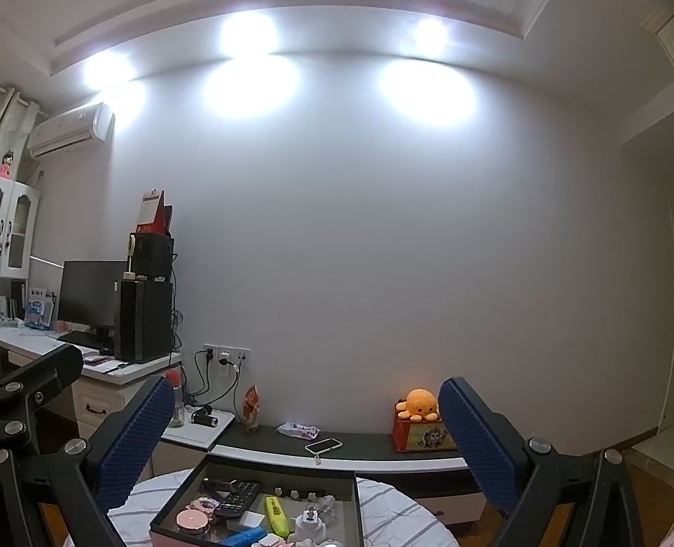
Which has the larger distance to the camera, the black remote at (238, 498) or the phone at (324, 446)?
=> the phone
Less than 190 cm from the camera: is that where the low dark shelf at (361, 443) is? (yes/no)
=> yes
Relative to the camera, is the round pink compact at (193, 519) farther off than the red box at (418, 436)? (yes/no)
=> no
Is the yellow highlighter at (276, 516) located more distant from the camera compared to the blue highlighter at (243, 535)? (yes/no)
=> yes
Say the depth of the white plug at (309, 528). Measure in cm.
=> 32 cm
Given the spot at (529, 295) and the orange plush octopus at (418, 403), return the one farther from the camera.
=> the spot at (529, 295)
